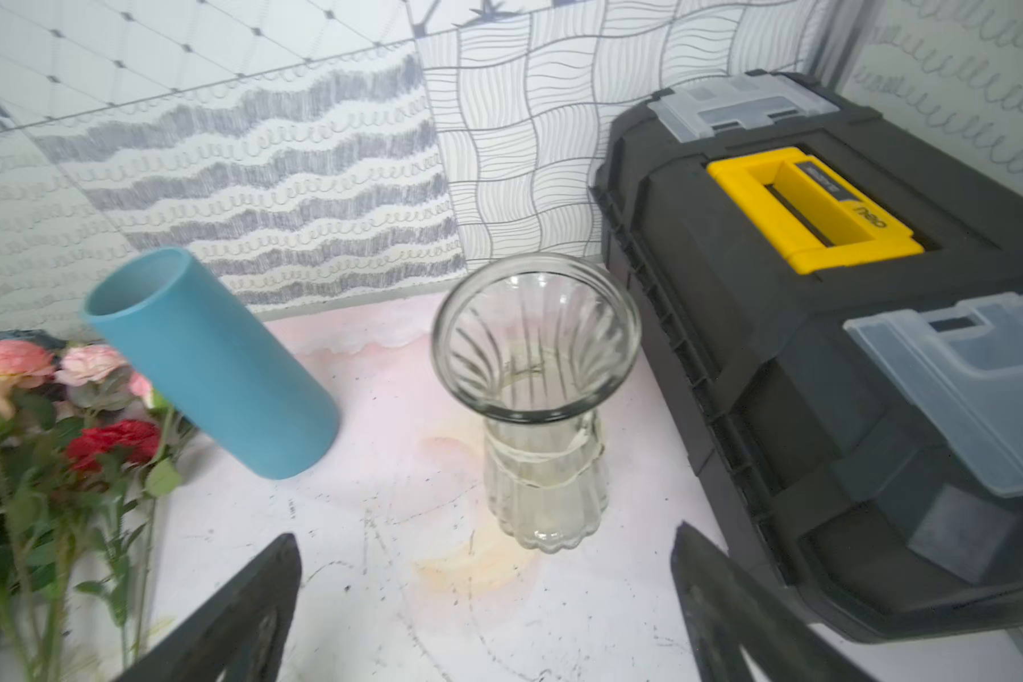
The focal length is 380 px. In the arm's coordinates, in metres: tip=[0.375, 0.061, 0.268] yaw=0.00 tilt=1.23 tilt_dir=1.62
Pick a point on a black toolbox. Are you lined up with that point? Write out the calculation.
Black toolbox: at (860, 519)
Spot straight below the gripper: (537, 663)
Gap right in the image ~ 0.149 m
Gap up in the image ~ 0.030 m
Image right, in the arm's axes = (cos(yaw), sin(yaw)) = (cos(0.00), sin(0.00)) = (1.000, 0.000)
Image up, in the arm's axes = (-sin(yaw), cos(yaw)) = (0.000, 1.000)
Move = gap right * image right + gap up * image up = 0.149 * (1.000, 0.000) + 0.030 * (0.000, 1.000) = (0.149, 0.030) m
Goal = tip + move = (0.375, 0.061) + (0.149, 0.030) = (0.524, 0.091) m
Distance to move = sqrt(0.149**2 + 0.030**2) = 0.152 m
Lined up (within 0.02 m)? 0.152 >= 0.02, so no
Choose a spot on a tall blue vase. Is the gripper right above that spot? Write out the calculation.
Tall blue vase: at (163, 311)
Spot straight below the gripper: (537, 663)
Gap right in the image ~ -0.217 m
Gap up in the image ~ 0.150 m
Image right, in the arm's axes = (cos(yaw), sin(yaw)) = (cos(0.00), sin(0.00)) = (1.000, 0.000)
Image up, in the arm's axes = (-sin(yaw), cos(yaw)) = (0.000, 1.000)
Move = gap right * image right + gap up * image up = -0.217 * (1.000, 0.000) + 0.150 * (0.000, 1.000) = (-0.217, 0.150) m
Goal = tip + move = (0.375, 0.061) + (-0.217, 0.150) = (0.158, 0.211) m
Distance to move = sqrt((-0.217)**2 + 0.150**2) = 0.264 m
Lined up (within 0.02 m)? 0.264 >= 0.02, so no
